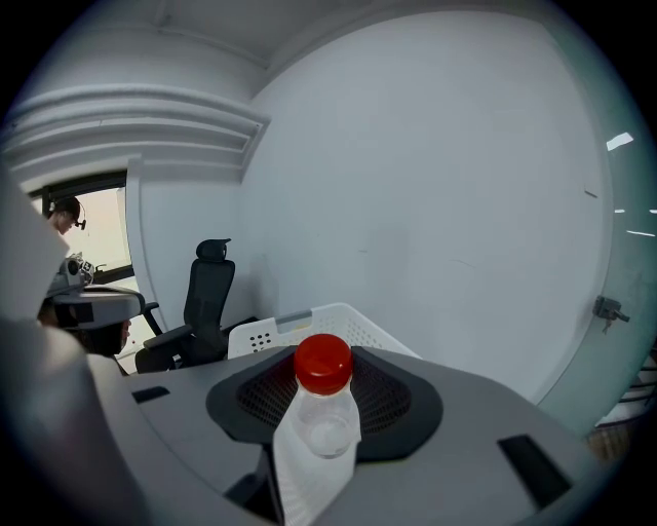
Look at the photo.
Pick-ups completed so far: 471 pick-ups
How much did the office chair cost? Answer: I can't tell the chair's price from a photo.
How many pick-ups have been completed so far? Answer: 471 pick-ups
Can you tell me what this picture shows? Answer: A fisheye view of a white-walled room with a clear, red-topped container in front of the camera, a white plastic basket, a black office chair and a person off to the left.
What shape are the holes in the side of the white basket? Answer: Small and round
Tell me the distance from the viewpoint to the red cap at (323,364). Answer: 0.087 meters or so.
